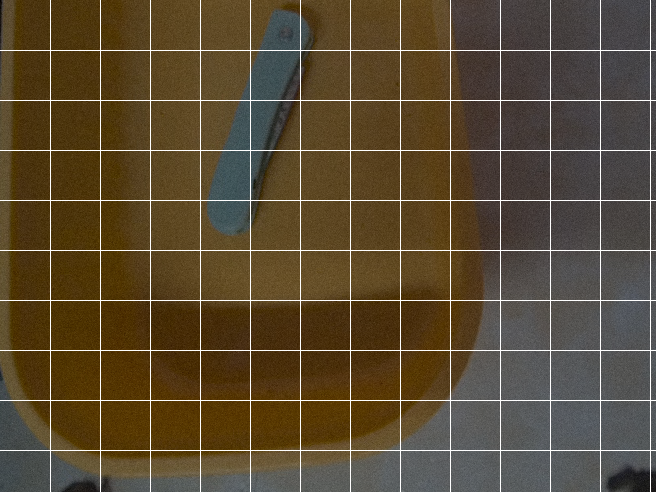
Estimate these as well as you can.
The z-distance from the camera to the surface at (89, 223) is 23.9 cm.
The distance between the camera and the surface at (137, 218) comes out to 25.7 cm.
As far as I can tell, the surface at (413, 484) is 22.2 cm from the camera.
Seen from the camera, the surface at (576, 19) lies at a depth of 22.8 cm.
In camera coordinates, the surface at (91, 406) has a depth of 21.0 cm.
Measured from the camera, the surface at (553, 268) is 21.9 cm away.
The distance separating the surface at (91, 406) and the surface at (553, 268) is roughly 18.7 cm.
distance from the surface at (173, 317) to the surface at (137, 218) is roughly 4.7 cm
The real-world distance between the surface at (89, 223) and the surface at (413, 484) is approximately 17.1 cm.
